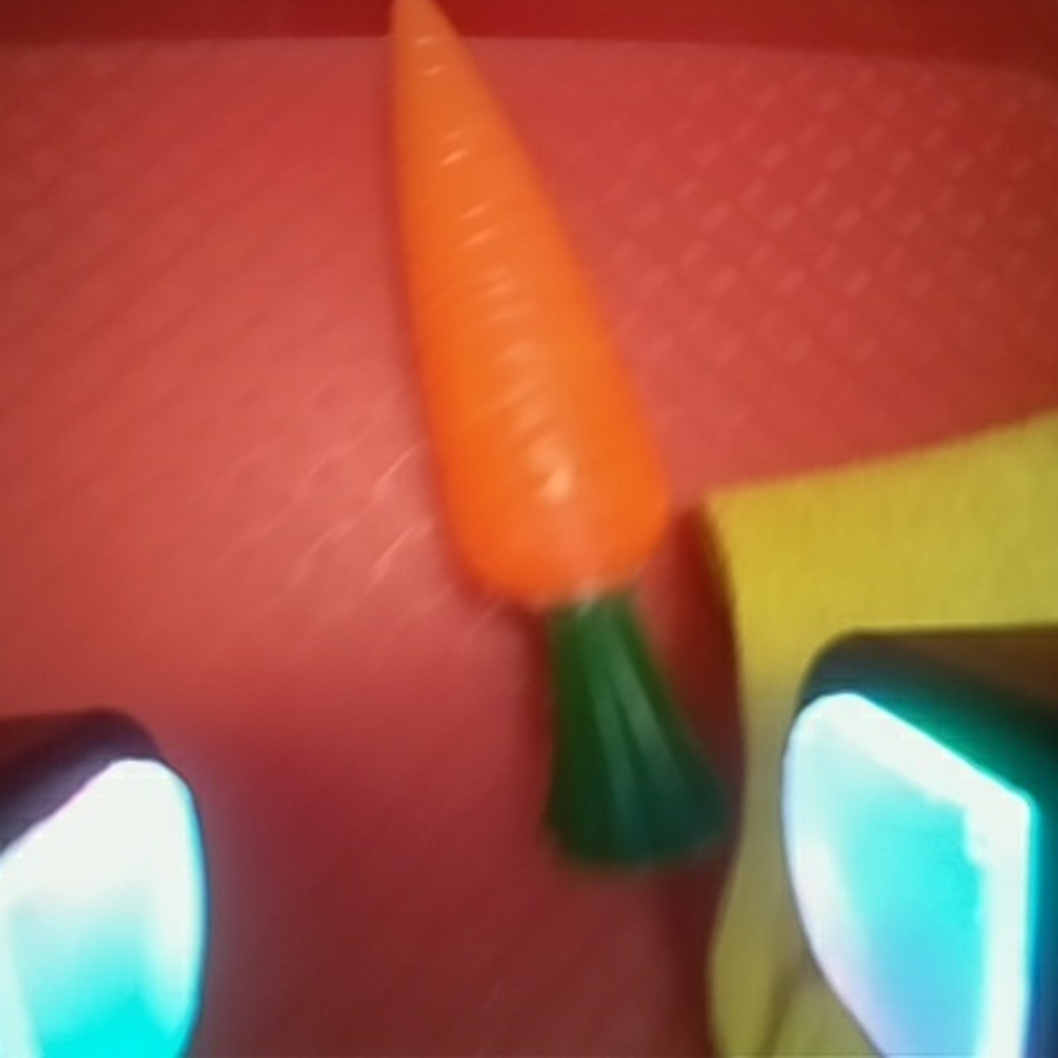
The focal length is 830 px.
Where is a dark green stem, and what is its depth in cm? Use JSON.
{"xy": [622, 734], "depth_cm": 9.5}
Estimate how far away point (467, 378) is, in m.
0.11
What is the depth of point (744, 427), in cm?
12.7
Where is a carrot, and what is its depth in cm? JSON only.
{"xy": [512, 345], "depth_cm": 10.7}
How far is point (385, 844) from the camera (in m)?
0.11
